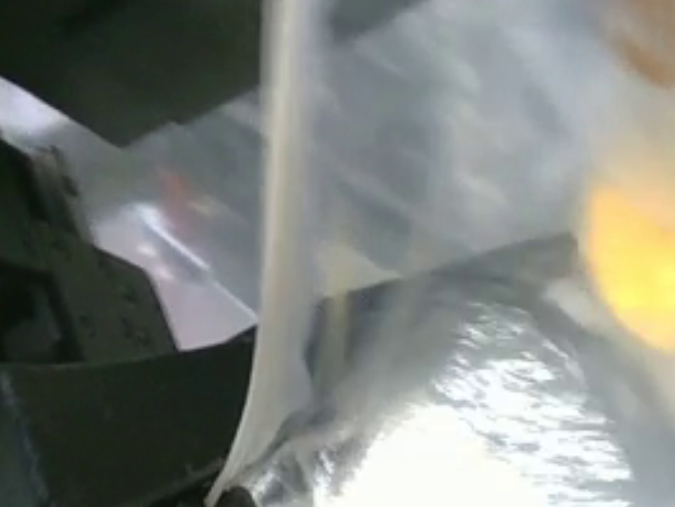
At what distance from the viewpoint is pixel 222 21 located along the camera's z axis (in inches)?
7.38

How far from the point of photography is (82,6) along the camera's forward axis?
166mm

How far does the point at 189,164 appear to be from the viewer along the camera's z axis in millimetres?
568

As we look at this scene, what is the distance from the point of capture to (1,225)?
0.506 ft

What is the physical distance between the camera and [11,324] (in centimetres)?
16.2

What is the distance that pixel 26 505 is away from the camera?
0.352ft

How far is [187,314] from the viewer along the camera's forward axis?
2.228 ft

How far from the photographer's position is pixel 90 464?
11.7 centimetres

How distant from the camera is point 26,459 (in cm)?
10.9
